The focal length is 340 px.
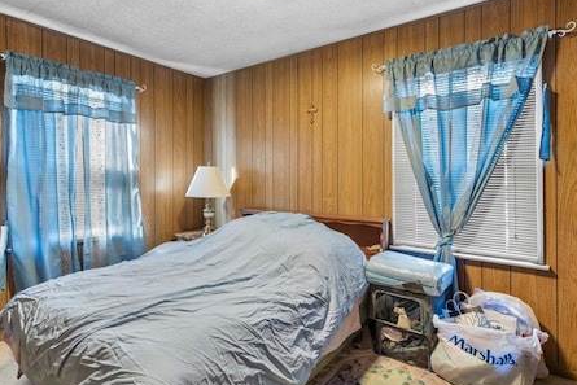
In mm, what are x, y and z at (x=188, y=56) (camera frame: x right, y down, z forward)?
(-1035, -1403, 3376)

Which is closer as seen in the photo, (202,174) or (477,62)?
(477,62)

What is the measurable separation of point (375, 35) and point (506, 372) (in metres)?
2.56

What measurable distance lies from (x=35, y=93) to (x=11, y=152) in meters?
0.51

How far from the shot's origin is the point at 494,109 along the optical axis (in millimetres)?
2418

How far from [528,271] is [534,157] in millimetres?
770

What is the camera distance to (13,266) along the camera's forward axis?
257cm

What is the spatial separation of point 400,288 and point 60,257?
2.72 meters

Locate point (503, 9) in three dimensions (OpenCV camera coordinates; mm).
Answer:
(1488, -1281, 2428)

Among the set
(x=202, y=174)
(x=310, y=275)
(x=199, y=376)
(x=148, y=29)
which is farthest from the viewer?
(x=202, y=174)

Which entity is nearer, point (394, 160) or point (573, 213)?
point (573, 213)

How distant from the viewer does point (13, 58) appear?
8.12 ft

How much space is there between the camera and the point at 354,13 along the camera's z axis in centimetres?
260

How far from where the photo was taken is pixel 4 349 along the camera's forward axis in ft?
8.15

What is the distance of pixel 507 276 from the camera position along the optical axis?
251cm

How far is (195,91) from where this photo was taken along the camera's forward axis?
4.04m

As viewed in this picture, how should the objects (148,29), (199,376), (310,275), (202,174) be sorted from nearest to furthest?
(199,376), (310,275), (148,29), (202,174)

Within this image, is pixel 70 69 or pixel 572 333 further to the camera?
pixel 70 69

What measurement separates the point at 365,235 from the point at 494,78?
59.4 inches

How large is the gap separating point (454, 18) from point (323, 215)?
1875 mm

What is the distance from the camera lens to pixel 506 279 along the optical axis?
8.25 feet

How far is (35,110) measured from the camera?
259 centimetres

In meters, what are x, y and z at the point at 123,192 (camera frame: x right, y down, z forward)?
(-1.62, -0.01, 3.23)
